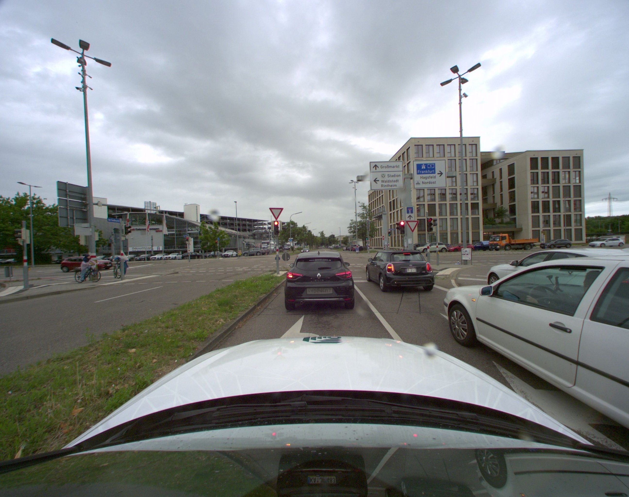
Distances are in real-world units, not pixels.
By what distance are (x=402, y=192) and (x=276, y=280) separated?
995cm

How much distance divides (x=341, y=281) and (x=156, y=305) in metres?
5.28

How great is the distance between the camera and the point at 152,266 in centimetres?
2620

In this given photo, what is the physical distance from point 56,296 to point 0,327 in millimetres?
4807

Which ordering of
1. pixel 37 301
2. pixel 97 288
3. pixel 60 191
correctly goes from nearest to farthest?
pixel 37 301 < pixel 97 288 < pixel 60 191

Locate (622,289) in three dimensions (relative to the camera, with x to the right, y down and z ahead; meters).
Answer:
(2.52, 0.34, 1.96)

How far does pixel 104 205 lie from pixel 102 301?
46.4ft

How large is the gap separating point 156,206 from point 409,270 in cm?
2600

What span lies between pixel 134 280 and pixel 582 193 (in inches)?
3495

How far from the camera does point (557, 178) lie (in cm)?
5759

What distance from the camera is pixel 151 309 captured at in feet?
20.6

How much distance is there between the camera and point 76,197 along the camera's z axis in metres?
15.7

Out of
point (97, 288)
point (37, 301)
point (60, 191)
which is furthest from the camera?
point (60, 191)

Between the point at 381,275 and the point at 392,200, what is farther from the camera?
the point at 392,200

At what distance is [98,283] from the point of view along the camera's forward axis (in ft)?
41.8

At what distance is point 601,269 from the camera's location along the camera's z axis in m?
1.98

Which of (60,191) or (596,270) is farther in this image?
(60,191)

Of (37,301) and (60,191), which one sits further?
(60,191)

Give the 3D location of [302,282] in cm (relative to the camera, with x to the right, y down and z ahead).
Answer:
(-39, 80, 545)

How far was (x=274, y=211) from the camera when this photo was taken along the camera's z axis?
13841mm

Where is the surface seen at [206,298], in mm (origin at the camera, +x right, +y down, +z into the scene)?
(-3153, 1426, 6615)

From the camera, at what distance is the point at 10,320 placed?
5.71 meters

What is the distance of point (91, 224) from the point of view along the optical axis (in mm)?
14958
